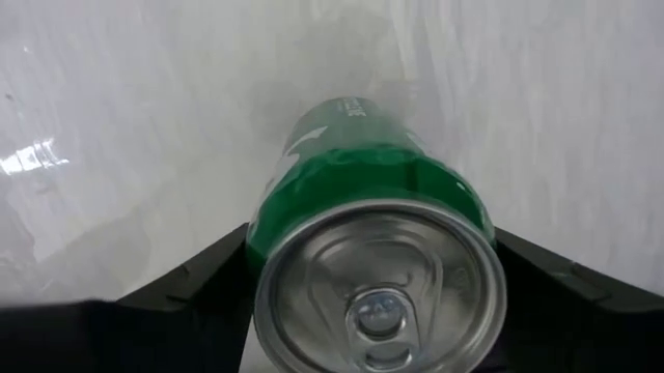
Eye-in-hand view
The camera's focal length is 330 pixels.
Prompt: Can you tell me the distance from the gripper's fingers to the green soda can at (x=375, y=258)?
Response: It's 34 millimetres.

